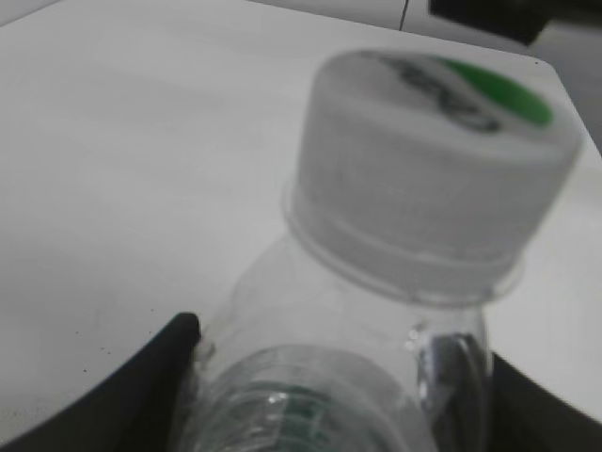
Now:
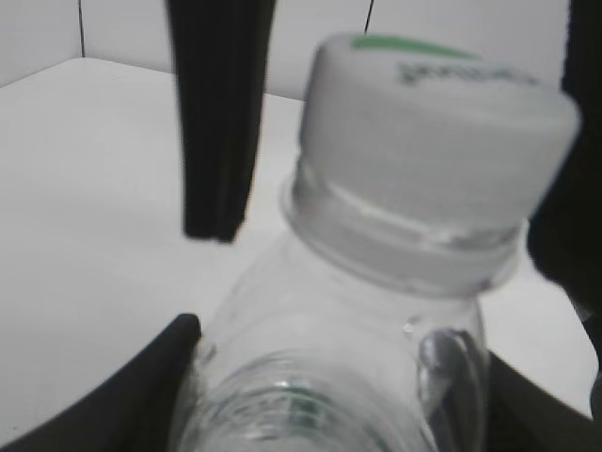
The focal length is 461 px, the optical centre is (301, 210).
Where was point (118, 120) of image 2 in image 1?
[167, 46]
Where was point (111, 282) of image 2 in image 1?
[171, 207]
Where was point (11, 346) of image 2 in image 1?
[81, 264]
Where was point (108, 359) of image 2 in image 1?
[173, 279]
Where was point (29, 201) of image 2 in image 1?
[86, 127]
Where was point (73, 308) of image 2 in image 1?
[137, 231]
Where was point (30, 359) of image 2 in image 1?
[99, 277]
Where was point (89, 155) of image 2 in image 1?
[141, 83]
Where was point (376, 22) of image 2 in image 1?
out of view
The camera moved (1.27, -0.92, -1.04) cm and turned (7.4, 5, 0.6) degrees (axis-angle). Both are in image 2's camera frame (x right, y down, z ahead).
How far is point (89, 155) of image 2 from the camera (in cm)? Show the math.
Same point in image 1: (141, 83)
Lens distortion: small
With the camera's turn undone = (141, 83) rotated by (-7.4, -5, -0.6) degrees = (98, 144)
Disparity in y = 144 - 155 = -11 px
Pixels from centre = 144 - 210 = -66 px
Depth = (focal length × move down - pixels from centre × move ahead) / disparity = (461 × (-0.92) - (-66) × (-1.04)) / (-11) = (-424.12 - 68.64) / (-11) = -492.76 / (-11) = 44.8 cm
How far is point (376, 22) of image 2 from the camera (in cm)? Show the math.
Same point in image 1: out of view, so can't triangulate
Depth ≈ 62.7 cm
